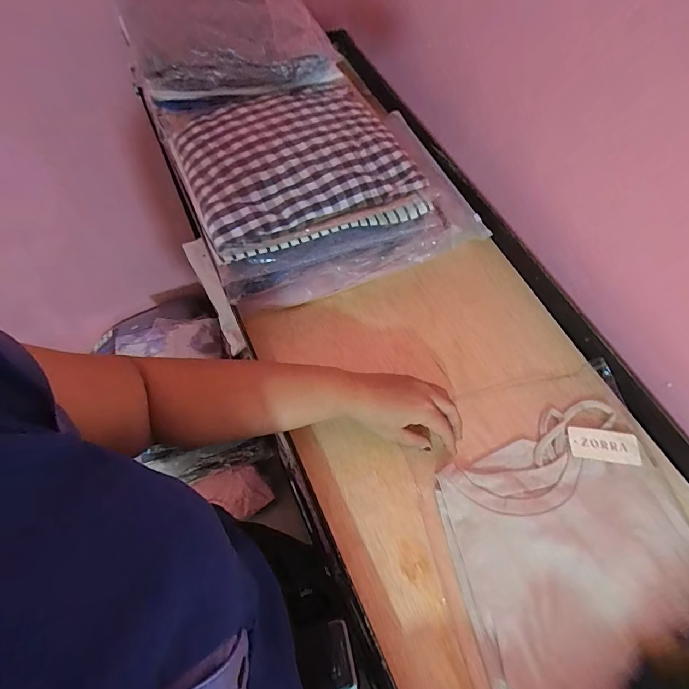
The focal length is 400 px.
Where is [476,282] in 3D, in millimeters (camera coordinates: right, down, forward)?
(186, -88, 565)

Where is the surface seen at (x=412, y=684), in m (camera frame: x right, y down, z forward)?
(0.061, 0.306, 0.359)

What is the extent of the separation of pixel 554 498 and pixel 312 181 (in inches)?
17.46

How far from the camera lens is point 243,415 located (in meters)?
0.38

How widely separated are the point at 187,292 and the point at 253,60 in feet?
2.86

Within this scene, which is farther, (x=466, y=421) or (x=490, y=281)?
(x=490, y=281)

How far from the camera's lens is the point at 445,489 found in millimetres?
428

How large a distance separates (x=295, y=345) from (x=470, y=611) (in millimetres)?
334

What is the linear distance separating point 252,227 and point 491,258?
1.131 ft

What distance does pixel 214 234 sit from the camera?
430 millimetres

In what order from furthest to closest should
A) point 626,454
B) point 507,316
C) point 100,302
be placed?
point 100,302
point 507,316
point 626,454

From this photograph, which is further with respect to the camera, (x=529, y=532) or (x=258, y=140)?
(x=258, y=140)

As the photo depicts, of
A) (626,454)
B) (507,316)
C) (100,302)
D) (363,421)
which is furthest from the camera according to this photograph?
(100,302)

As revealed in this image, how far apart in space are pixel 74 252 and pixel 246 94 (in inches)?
29.54

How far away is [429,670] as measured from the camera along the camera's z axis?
363 millimetres

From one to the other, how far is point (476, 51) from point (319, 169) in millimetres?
401

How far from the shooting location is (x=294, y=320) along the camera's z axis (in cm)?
52.0

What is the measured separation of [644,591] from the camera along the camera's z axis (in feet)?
1.24

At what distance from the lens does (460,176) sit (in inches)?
23.66

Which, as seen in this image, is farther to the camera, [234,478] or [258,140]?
[234,478]

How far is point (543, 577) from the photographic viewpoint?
1.280 feet

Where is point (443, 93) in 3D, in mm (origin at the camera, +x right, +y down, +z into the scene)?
(180, -457, 729)

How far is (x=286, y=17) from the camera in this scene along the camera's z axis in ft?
1.75
